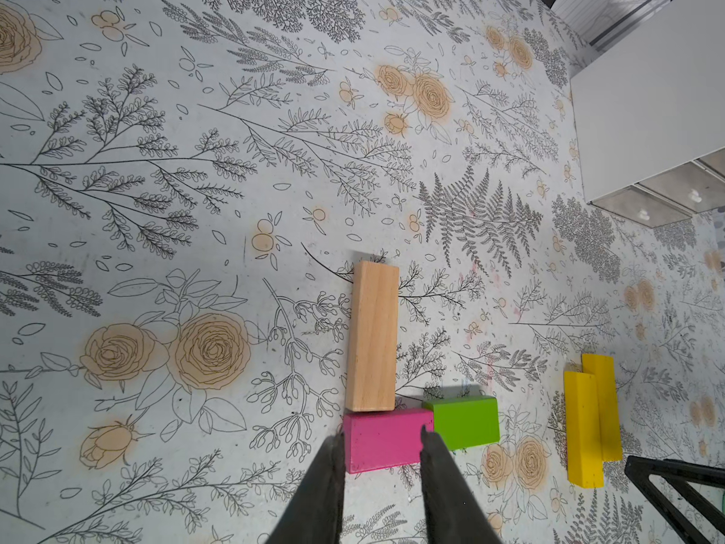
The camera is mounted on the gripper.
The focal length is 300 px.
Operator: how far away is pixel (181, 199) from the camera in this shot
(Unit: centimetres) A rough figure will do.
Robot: about 18 centimetres
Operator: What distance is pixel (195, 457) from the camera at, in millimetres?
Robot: about 160 millimetres
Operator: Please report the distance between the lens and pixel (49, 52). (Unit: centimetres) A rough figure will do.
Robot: about 17 centimetres
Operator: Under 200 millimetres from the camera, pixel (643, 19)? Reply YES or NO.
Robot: NO
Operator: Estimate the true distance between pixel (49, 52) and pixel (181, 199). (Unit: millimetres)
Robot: about 90 millimetres
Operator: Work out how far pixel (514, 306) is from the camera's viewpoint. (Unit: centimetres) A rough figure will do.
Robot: about 28 centimetres
